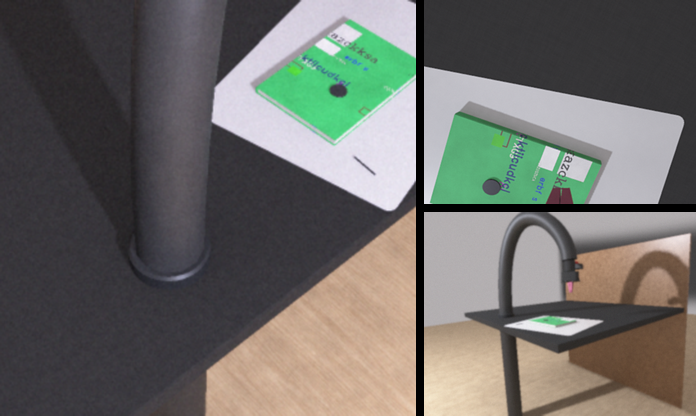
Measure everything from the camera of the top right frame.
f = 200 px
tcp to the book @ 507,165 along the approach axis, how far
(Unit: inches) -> Estimated 4.8 in.
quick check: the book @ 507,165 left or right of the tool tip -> left
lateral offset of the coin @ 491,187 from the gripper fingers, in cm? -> For the coin @ 491,187: 10.1 cm to the left.
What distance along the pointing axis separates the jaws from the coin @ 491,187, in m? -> 0.119 m from the fingertips.
